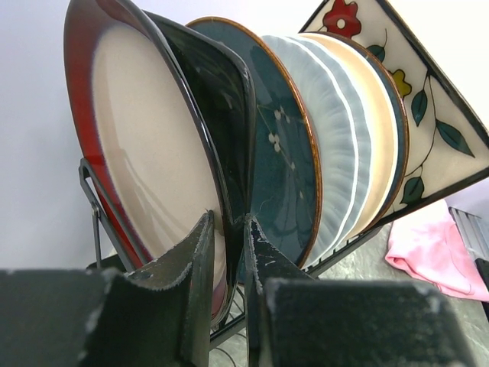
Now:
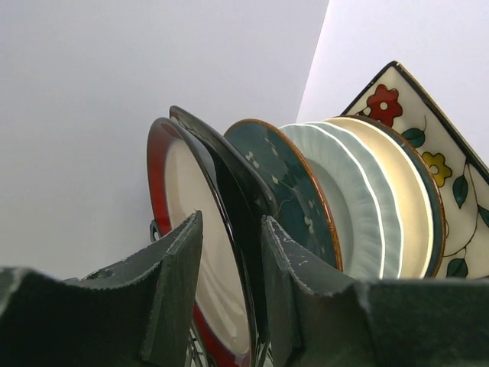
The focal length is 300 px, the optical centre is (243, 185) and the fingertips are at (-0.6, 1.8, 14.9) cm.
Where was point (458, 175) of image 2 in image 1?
[418, 90]
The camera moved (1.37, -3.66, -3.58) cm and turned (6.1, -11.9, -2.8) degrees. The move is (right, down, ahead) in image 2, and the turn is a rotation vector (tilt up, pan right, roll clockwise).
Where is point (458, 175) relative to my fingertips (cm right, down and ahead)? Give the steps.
Match in image 1: (418, 90)
Lens distortion: small
With the camera's turn undone = (418, 90) rotated by (-6.1, 11.9, 2.8) degrees = (512, 123)
Parallax in x = 512 - 458 = 54 px
Pixels from centre = 512 - 243 = 269 px
Depth = (focal length · move right - pixels from centre · move ahead) / parallax = (300 · 1.37 - 269 · (-3.58)) / 54 = (411 - (-963.02)) / 54 = 1374.02 / 54 = 25.4 cm
Right of the camera ≈ 18.5 cm
Down from the camera ≈ -0.9 cm
From the fingertips = (right, down, depth) - fingertips = (18.5, -0.9, 25.4) - (-0.6, 1.8, 14.9) = (19.1, -2.7, 10.5) cm
Would closing now pinch that exact spot? no
